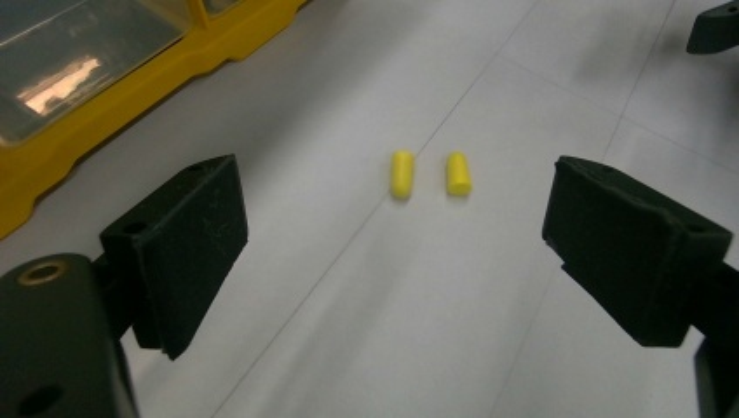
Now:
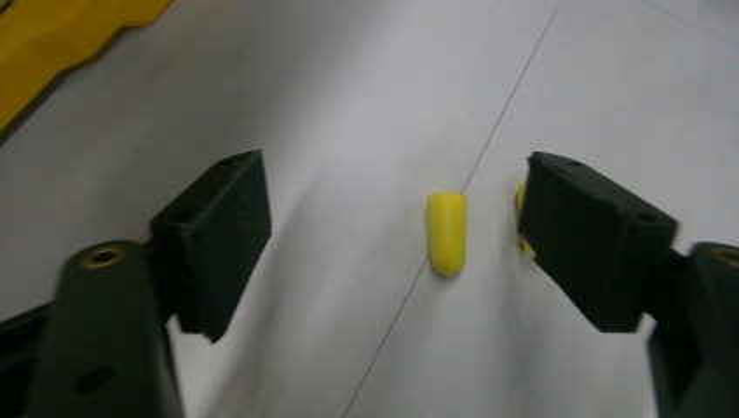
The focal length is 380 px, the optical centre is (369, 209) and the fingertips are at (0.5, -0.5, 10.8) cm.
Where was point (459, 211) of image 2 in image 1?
[409, 161]
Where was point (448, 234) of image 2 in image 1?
[401, 172]
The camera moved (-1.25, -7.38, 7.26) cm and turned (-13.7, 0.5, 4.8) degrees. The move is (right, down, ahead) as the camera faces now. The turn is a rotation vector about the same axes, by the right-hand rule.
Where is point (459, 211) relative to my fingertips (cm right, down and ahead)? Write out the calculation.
In image 1: (409, 161)
Lens distortion: small
With the camera's turn undone = (409, 161) rotated by (13.7, -0.5, -4.8) degrees = (400, 61)
Parallax in y = 61 - 211 = -150 px
Pixels from centre = 61 - 209 = -148 px
Depth = (focal length * move down - pixels from centre * move ahead) / parallax = (380 * (-7.38) - (-148) * 7.26) / (-150) = (-2804.4 - (-1074.48)) / (-150) = -1729.92 / (-150) = 11.5 cm
Right of the camera = (x - centre x) * depth / focal length = (459 - 369) * 11.5 / 380 = 2.7 cm
Down from the camera = (y - centre y) * depth / focal length = (211 - 209) * 11.5 / 380 = 0.1 cm
Offset = (right, down, depth) - fingertips = (2.7, 0.1, 11.5) - (0.5, -0.5, 10.8) = (2.2, 0.6, 0.7) cm
Between the fingers? maybe
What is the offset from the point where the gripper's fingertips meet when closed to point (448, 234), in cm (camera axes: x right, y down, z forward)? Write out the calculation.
In image 1: (401, 172)
Lens distortion: small
With the camera's turn undone = (401, 172) rotated by (13.7, -0.5, -4.8) degrees = (392, 74)
Parallax in y = 74 - 234 = -160 px
Pixels from centre = 74 - 209 = -135 px
Depth = (focal length * move down - pixels from centre * move ahead) / parallax = (380 * (-7.38) - (-135) * 7.26) / (-160) = (-2804.4 - (-980.1)) / (-160) = -1824.3 / (-160) = 11.4 cm
Right of the camera = (x - centre x) * depth / focal length = (448 - 369) * 11.4 / 380 = 2.4 cm
Down from the camera = (y - centre y) * depth / focal length = (234 - 209) * 11.4 / 380 = 0.8 cm
Offset = (right, down, depth) - fingertips = (2.4, 0.8, 11.4) - (0.5, -0.5, 10.8) = (1.9, 1.3, 0.6) cm
Between the fingers? maybe
